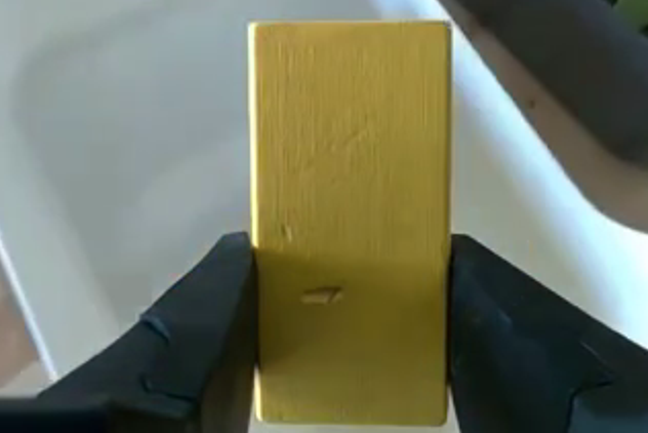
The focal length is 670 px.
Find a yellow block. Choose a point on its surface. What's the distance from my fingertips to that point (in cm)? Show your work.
Where the fingertips would meet: at (349, 272), depth: about 11.0 cm
Yellow block: at (349, 76), depth: about 9.5 cm
Ahead = object depth - fingertip depth = 9.5 - 11.0 = -1.5 cm
Right of the fingertips: about -0.1 cm
Down from the fingertips: about -3.0 cm
Distance = sqrt(ahead^2 + right^2 + down^2) = sqrt((-1.5)^2 + (-0.1)^2 + (-3.0)^2) = 3.4 cm
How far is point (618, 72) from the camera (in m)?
0.217
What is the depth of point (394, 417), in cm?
9.7
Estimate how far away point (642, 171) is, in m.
0.248
